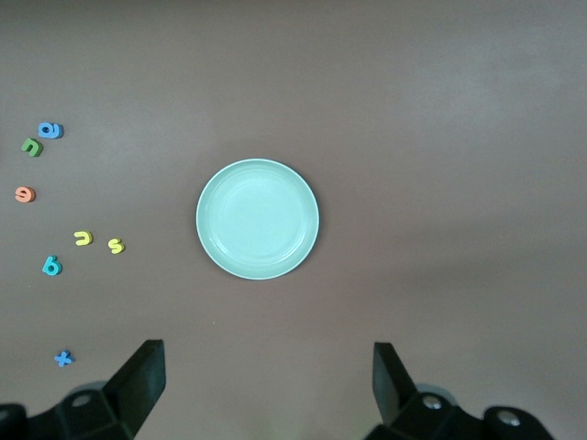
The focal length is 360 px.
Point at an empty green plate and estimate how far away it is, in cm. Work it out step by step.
Pixel: (215, 247)
Edge pixels: (195, 219), (319, 219)
Apparent size = 319 - 195 = 124 px
Real size ≈ 20.2 cm
Depth = focal length × real size / apparent size = 360 × 20.2 / 124 = 58.6 cm
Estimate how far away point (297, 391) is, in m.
0.65
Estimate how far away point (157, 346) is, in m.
0.14
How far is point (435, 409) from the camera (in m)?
0.10
